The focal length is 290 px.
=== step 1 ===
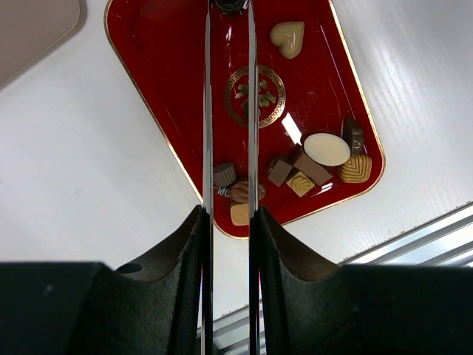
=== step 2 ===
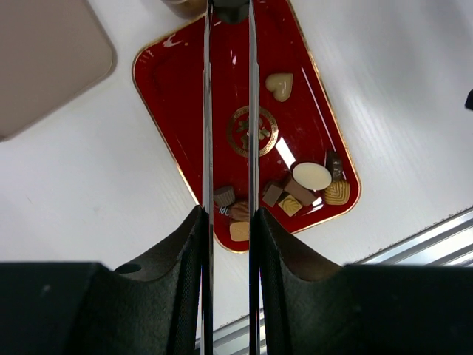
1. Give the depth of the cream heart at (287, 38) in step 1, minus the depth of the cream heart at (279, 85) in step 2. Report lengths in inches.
-2.2 inches
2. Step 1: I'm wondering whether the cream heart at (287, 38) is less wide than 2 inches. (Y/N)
Y
